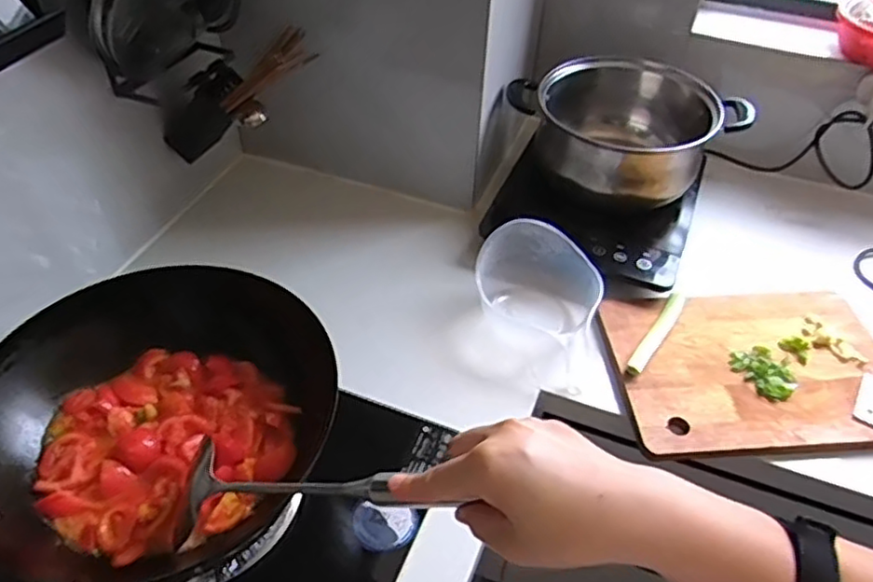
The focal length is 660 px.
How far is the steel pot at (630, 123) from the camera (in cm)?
97.5
